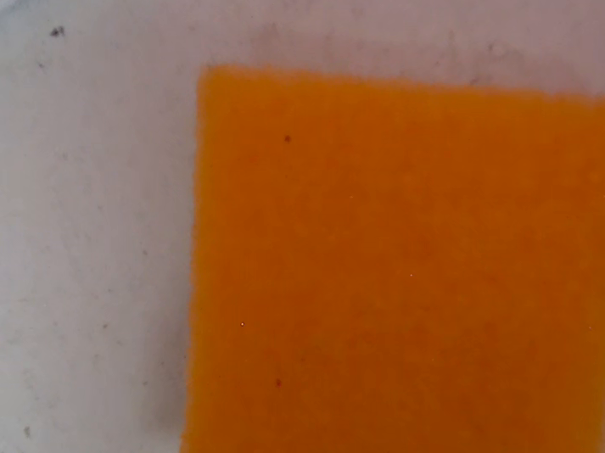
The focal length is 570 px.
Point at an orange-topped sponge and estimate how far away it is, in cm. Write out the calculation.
Position in the image: (415, 260)
Endpoints: (186, 418), (604, 450)
Apparent size = sqrt((604 - 186)^2 + (450 - 418)^2) = 419 px
Actual size: about 7.1 cm
Depth = focal length * actual size / apparent size = 570 * 7.1 / 419 = 9.7 cm
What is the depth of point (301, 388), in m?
0.10
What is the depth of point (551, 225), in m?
0.09
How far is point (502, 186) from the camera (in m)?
0.09
